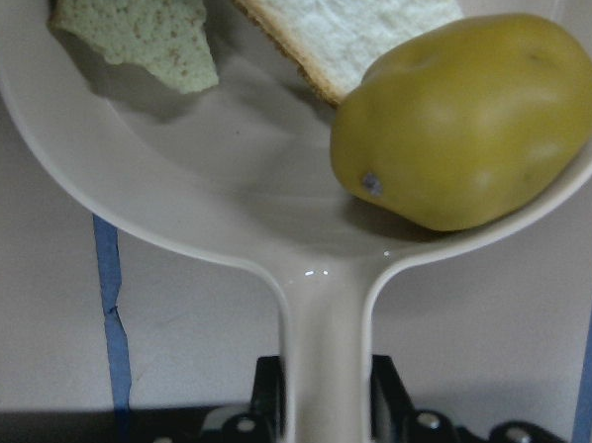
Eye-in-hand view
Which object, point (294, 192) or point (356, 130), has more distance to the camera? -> point (294, 192)
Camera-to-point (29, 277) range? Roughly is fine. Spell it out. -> twenty-one centimetres
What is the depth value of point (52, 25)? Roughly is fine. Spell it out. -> sixteen centimetres
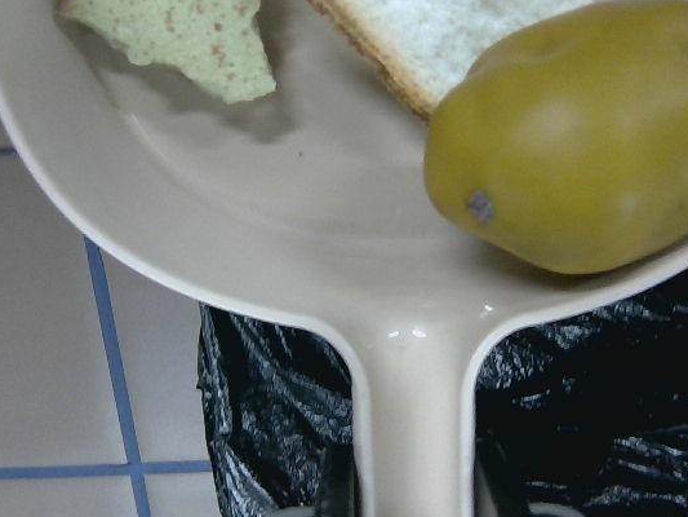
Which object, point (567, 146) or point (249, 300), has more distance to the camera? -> point (249, 300)
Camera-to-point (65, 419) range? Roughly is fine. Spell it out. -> forty-four centimetres
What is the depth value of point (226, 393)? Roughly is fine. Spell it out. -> thirty-three centimetres
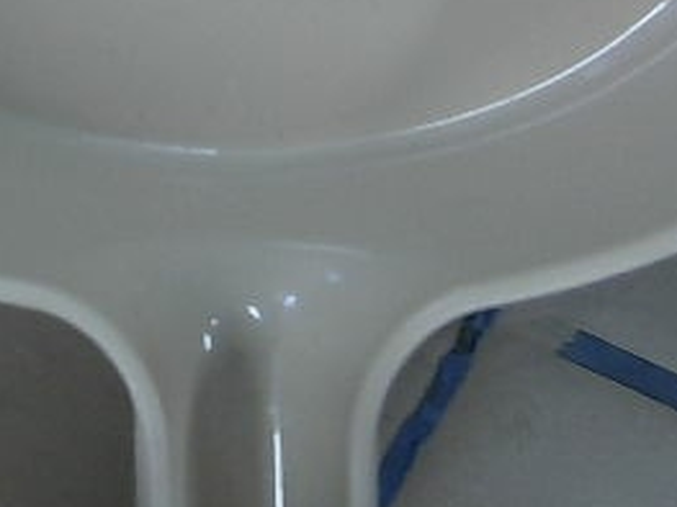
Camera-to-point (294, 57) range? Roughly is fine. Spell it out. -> twenty-one centimetres
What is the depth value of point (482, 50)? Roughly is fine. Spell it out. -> twenty-one centimetres
